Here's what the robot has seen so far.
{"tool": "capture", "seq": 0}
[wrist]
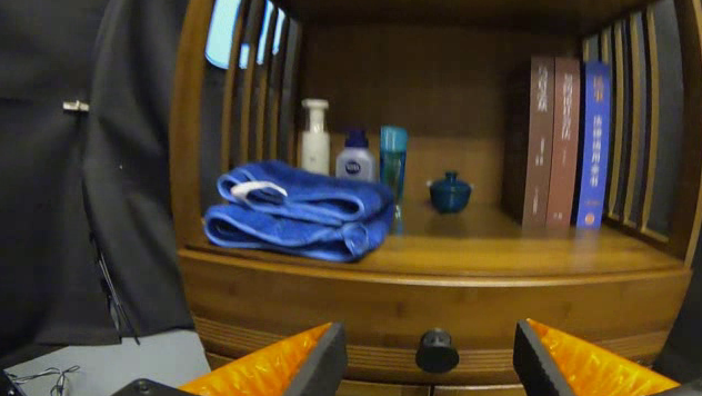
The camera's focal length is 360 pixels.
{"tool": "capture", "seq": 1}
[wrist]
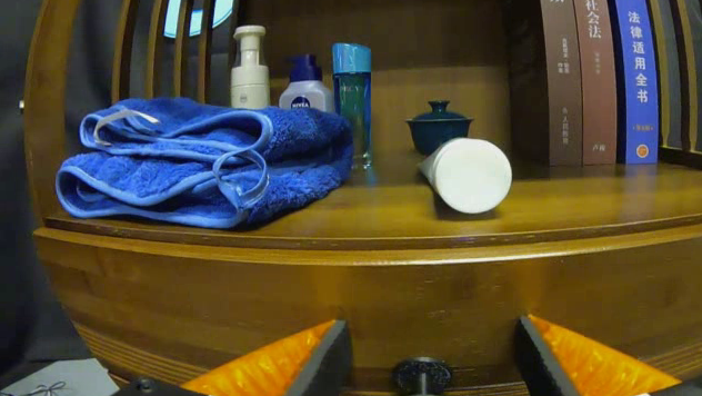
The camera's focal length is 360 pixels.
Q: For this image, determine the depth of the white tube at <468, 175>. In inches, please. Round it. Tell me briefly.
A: Depth: 6 inches.
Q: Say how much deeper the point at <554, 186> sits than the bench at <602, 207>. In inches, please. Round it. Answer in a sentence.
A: That's about 2 inches.
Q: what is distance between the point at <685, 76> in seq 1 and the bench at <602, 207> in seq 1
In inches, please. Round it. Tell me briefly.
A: Around 9 inches, point to point.
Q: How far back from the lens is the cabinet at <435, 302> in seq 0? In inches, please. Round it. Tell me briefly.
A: Somewhere near 12 inches.
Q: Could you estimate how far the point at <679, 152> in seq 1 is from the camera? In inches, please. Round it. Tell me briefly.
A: Approximately 10 inches.
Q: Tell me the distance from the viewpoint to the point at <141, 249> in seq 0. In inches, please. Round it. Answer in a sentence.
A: That's 46 inches.
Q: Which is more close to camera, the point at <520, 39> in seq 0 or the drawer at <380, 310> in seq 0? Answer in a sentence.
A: The drawer at <380, 310> in seq 0 is nearer the lens.
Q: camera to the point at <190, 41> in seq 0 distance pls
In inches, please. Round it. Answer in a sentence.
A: Its depth is about 13 inches.
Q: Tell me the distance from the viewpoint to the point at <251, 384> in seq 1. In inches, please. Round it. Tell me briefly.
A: Maybe 4 inches.
